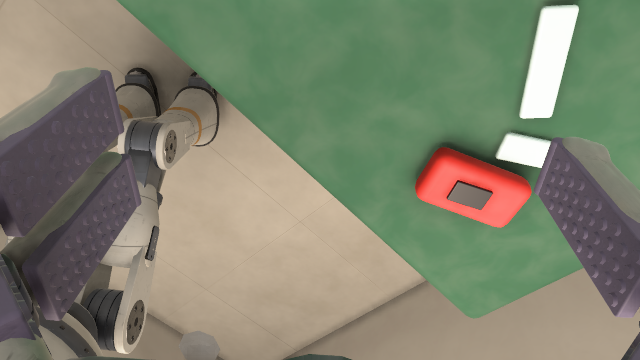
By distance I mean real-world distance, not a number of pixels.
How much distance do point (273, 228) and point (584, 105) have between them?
1212 mm

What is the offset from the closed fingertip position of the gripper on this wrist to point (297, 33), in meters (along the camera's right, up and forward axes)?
(-0.022, 0.112, 0.240)

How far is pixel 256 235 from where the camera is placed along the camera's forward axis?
154.2 centimetres

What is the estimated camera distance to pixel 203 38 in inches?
14.92

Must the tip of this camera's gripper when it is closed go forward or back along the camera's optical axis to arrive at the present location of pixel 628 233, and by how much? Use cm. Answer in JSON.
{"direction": "back", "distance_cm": 3.9}

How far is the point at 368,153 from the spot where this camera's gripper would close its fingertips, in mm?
305

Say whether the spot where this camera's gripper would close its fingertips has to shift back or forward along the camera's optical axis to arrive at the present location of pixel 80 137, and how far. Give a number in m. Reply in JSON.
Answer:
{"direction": "back", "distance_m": 0.023}

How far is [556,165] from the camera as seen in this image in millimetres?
122

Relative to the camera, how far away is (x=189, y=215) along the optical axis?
150.7 centimetres

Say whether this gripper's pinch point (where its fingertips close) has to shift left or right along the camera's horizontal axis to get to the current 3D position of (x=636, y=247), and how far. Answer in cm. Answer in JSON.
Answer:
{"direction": "right", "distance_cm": 6.0}

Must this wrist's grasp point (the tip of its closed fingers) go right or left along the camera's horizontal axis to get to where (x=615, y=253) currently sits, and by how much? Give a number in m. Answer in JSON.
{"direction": "right", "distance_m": 0.060}

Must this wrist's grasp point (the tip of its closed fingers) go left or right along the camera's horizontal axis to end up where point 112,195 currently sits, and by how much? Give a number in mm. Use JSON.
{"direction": "left", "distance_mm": 61}

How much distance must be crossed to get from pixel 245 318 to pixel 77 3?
4.030ft

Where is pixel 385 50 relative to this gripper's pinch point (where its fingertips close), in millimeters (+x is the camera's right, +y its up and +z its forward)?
(51, 100, 244)

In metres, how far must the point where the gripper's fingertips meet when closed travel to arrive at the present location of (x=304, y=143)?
0.300

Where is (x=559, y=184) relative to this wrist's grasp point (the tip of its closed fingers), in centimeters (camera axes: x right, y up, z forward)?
(6.0, -0.9, -1.1)

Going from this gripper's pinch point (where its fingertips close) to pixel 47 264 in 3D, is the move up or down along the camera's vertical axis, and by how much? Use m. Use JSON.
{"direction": "down", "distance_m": 0.027}

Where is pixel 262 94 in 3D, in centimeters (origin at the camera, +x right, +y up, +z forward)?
(-5.1, 7.6, 40.5)

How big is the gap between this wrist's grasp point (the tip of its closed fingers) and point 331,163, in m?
0.310

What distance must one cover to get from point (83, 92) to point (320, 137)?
1.058ft
